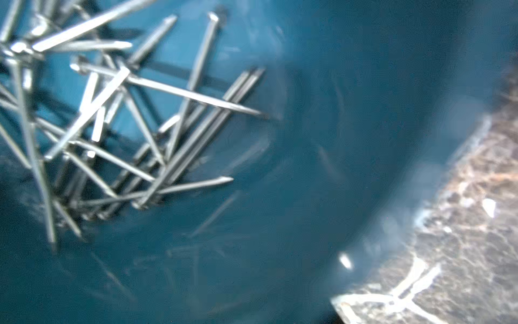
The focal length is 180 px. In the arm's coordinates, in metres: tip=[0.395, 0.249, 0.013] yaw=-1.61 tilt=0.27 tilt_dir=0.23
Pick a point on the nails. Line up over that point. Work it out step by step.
Nails: at (112, 112)
Going straight down, the gripper lands at: (257, 269)
Gap right in the image ≈ -0.066 m
Gap up in the image ≈ 0.073 m
Image right, in the arm's axes = (cos(yaw), sin(yaw)) = (cos(-1.61), sin(-1.61)) = (-0.039, -0.999)
Image up, in the arm's axes = (-sin(yaw), cos(yaw)) = (0.999, -0.039)
Move = gap right × image right + gap up × image up = -0.066 × (-0.039, -0.999) + 0.073 × (0.999, -0.039) = (0.076, 0.063) m
Goal = tip + move = (0.395, 0.249) + (0.076, 0.063) = (0.471, 0.312) m
Length of the move = √(0.076² + 0.063²) = 0.099 m
Already lined up (within 0.02 m)? 0.099 ≥ 0.02, so no
